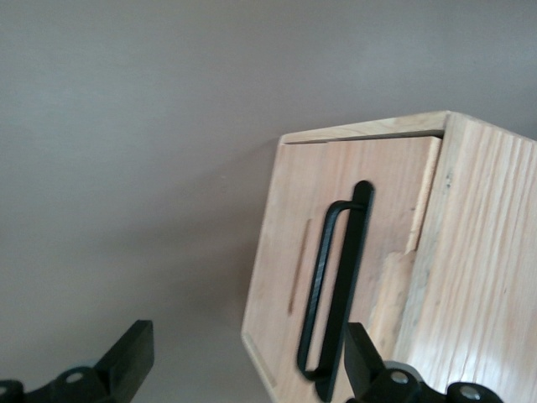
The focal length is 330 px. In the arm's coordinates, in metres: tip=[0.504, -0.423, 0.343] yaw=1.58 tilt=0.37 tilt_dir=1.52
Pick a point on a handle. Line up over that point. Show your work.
Handle: at (323, 375)
Where the gripper would land: (176, 201)
Gap right in the picture ≈ 0.081 m
Gap up in the picture ≈ -0.104 m
Picture right, in the arm's axes = (cos(yaw), sin(yaw)) = (cos(1.58), sin(1.58)) = (-0.009, 1.000)
Picture up, in the arm's axes = (-sin(yaw), cos(yaw)) = (-1.000, -0.009)
Move = gap right × picture right + gap up × picture up = 0.081 × (-0.009, 1.000) + (-0.104) × (-1.000, -0.009) = (0.103, 0.082) m
Goal = tip + move = (0.504, -0.423) + (0.103, 0.082) = (0.607, -0.341) m
Distance to move = √(0.103² + 0.082²) = 0.132 m
Already lined up (within 0.02 m)? 0.132 ≥ 0.02, so no
